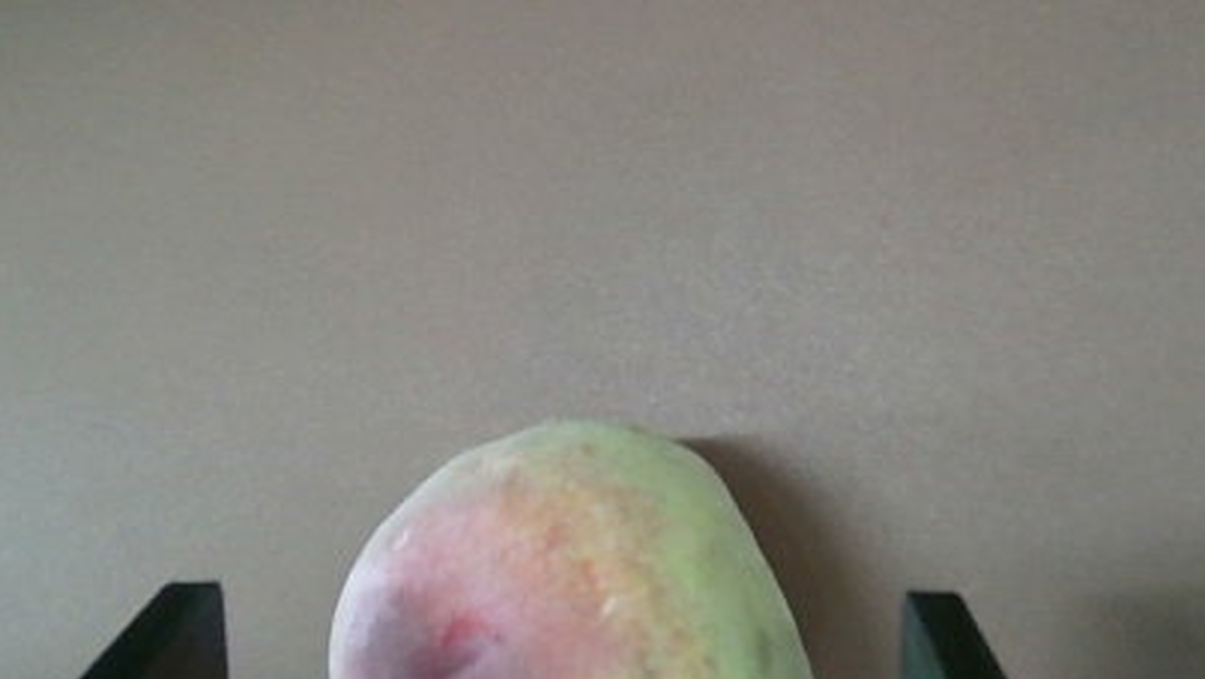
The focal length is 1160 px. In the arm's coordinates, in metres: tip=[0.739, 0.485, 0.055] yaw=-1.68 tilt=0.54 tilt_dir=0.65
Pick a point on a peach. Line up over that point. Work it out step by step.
Peach: at (575, 674)
Spot straight below the gripper: (574, 617)
Gap right in the picture ≈ 0.006 m
Gap up in the picture ≈ -0.006 m
Picture right, in the arm's axes = (cos(yaw), sin(yaw)) = (cos(-1.68), sin(-1.68)) = (-0.109, -0.994)
Picture up, in the arm's axes = (-sin(yaw), cos(yaw)) = (0.994, -0.109)
Move = gap right * picture right + gap up * picture up = 0.006 * (-0.109, -0.994) + (-0.006) * (0.994, -0.109) = (-0.007, -0.005) m
New position = tip + move = (0.739, 0.485) + (-0.007, -0.005) = (0.732, 0.480) m
Length of the move = sqrt((-0.007)^2 + (-0.005)^2) = 0.009 m
Lined up to begin with (within 0.02 m)? 0.009 < 0.02, so yes
